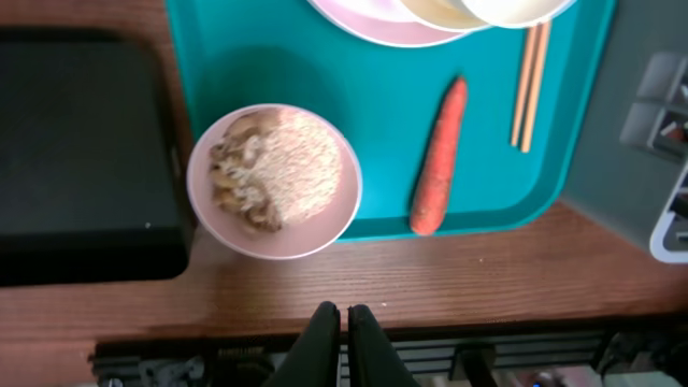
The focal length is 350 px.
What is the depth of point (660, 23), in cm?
21.9
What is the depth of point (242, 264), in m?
0.330
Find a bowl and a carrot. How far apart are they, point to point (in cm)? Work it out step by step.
Bowl: at (306, 237), depth ≈ 27.9 cm
Carrot: at (431, 199), depth ≈ 28.3 cm
Gap in the image plane ≈ 10.5 cm
Depth gap = 28.3 - 27.9 = 0.4 cm
Straight-line distance = sqrt(gap in the image plane^2 + depth gap^2) = sqrt(10.5^2 + 0.4^2) = 10.5 cm
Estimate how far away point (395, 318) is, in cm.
37.9
